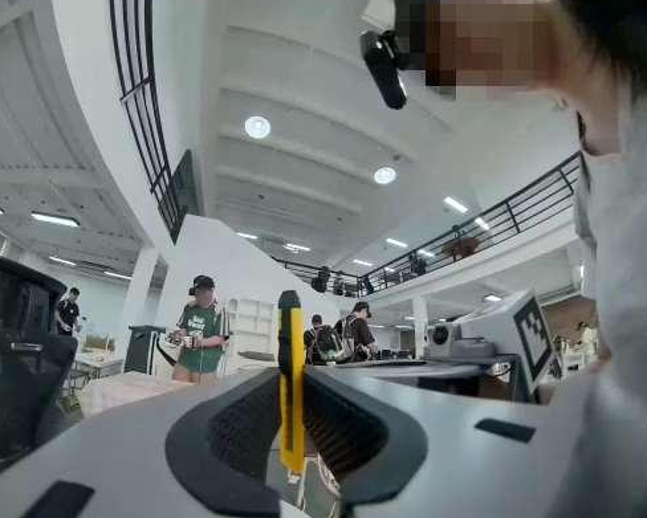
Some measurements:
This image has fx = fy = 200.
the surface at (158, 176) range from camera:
2.35m
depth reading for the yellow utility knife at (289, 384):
0.10m
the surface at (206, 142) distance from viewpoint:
3.53m
